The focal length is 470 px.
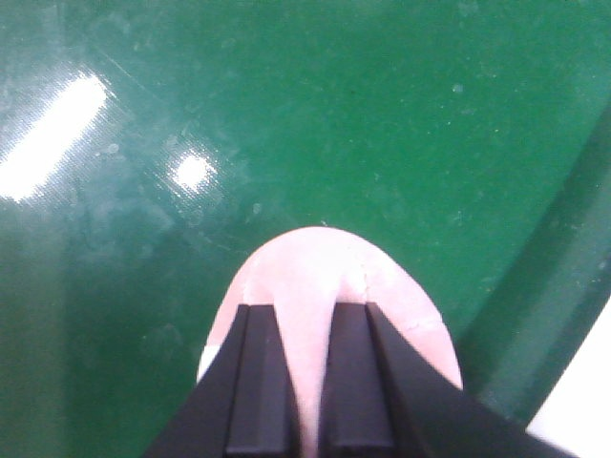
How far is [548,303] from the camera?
0.207 meters

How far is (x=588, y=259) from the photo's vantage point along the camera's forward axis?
0.694ft

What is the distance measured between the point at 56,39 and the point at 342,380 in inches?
8.18

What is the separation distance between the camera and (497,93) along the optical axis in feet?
0.733

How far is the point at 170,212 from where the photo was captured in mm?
206

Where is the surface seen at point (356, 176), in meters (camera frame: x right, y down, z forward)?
(0.025, -0.016, 0.212)

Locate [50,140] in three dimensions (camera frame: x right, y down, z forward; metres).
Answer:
(-0.109, -0.031, 0.208)

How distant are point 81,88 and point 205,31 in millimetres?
61

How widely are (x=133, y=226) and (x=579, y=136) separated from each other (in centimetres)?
20.8

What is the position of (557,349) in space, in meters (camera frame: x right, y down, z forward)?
(0.110, 0.059, 0.203)

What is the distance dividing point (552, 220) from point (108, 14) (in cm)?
22.4

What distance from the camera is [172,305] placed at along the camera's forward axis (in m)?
0.199

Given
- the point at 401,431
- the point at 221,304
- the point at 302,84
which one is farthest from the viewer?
the point at 302,84

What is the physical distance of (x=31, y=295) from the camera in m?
0.196

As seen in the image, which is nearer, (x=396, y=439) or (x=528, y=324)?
(x=396, y=439)

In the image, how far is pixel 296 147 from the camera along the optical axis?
8.41 inches

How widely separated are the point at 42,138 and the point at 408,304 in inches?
6.74

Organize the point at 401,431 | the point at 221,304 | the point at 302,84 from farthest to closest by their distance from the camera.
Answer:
the point at 302,84
the point at 221,304
the point at 401,431

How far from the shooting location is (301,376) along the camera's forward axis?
0.095m

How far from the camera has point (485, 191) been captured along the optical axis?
21.4 cm

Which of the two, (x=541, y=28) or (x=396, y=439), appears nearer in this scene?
(x=396, y=439)

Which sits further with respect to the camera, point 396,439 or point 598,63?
point 598,63
